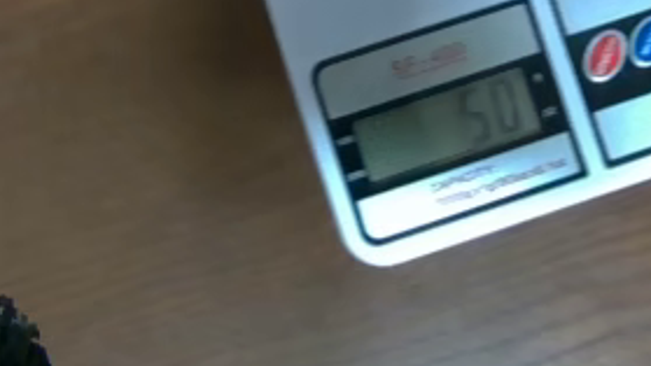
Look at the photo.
Image-space vertical direction of the display at pixel <472, 117> relative to the scale at pixel <544, 50>: up or down?
=> down
width of the display at pixel <472, 117> less than 30 mm? Yes or no?
=> yes
Assuming the camera doesn't move, which way should the scale at pixel <544, 50> be pushed sideways so it sits in the horizontal centre of the image?
=> left
Which horizontal direction must the display at pixel <472, 117> itself travel to be centred in the picture?
=> left
